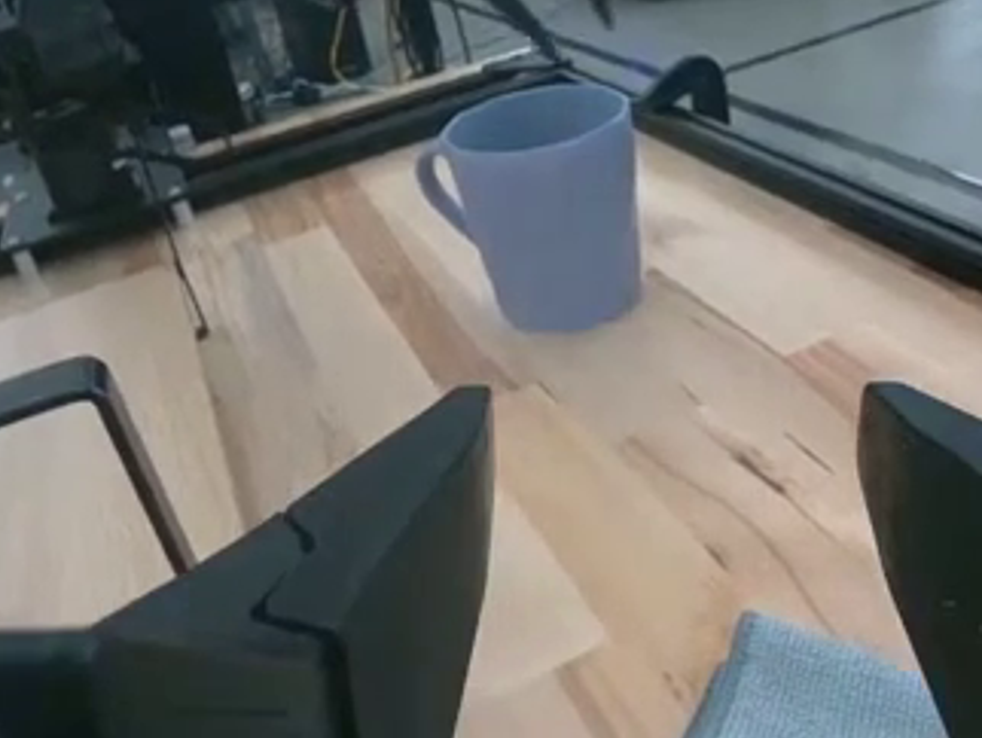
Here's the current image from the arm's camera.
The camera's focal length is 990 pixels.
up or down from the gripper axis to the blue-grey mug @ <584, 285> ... down
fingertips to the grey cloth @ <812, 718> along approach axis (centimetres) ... 9.6
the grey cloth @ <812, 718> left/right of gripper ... right
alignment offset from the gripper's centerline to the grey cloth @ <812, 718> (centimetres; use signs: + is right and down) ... [4.8, 14.3]
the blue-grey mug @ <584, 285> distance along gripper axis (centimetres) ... 33.7
